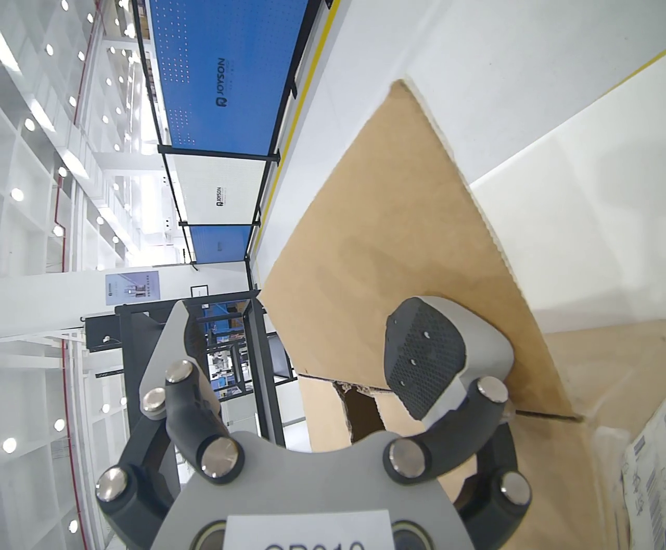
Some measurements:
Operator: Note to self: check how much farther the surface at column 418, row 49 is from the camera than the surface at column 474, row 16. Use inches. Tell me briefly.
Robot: I'd say 9.1 inches.
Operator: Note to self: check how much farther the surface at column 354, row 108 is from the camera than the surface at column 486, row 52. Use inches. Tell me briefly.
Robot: I'd say 27.5 inches.
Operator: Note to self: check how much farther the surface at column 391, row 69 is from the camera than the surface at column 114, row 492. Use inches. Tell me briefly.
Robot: I'd say 43.2 inches.
